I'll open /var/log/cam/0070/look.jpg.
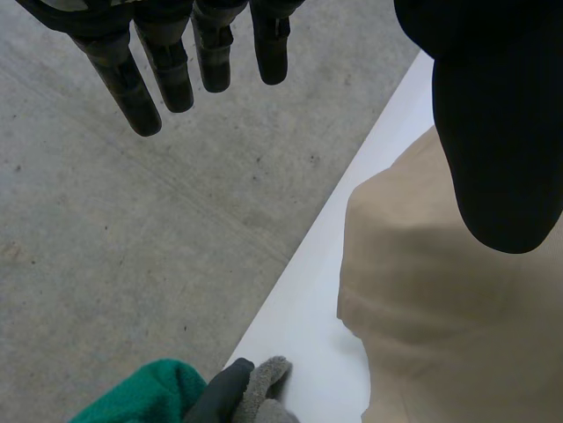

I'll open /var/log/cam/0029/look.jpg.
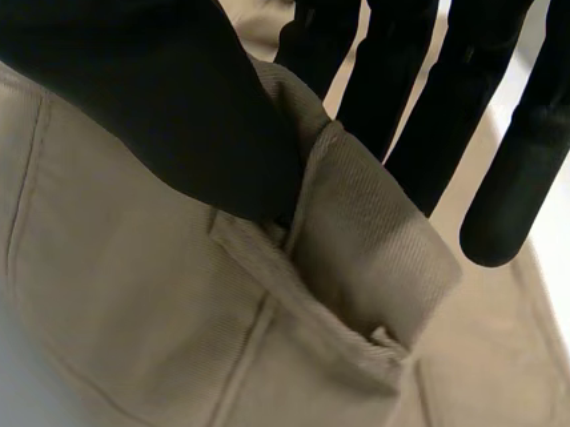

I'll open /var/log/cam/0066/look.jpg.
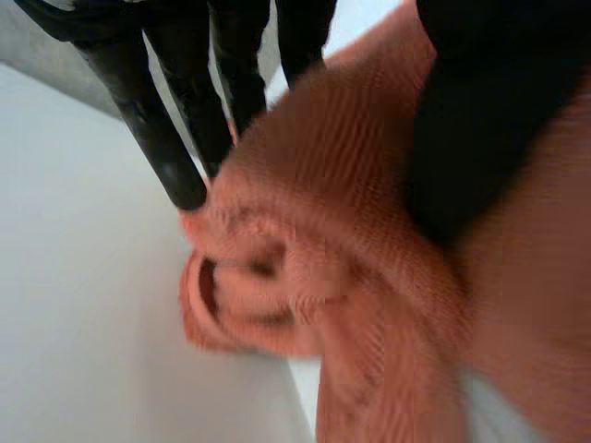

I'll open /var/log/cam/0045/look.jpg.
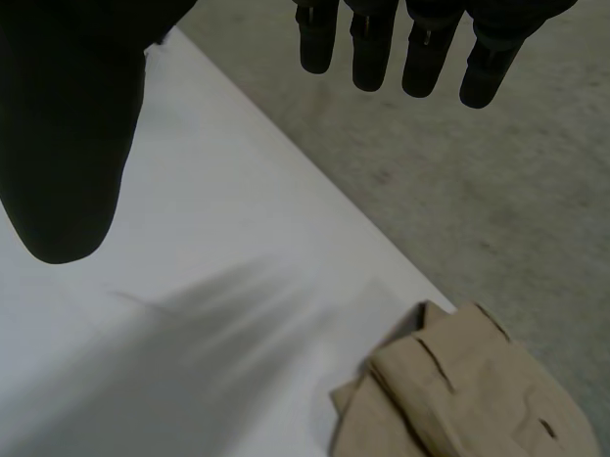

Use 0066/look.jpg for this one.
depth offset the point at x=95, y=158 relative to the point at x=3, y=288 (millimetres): 161
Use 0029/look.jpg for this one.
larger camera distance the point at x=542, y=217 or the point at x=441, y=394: point at x=542, y=217
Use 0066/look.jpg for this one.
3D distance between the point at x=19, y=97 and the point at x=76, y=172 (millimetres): 146
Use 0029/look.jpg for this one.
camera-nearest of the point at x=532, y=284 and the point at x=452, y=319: point at x=452, y=319
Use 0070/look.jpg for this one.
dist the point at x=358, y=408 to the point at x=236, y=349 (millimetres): 411
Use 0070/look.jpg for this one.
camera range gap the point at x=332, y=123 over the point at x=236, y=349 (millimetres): 119
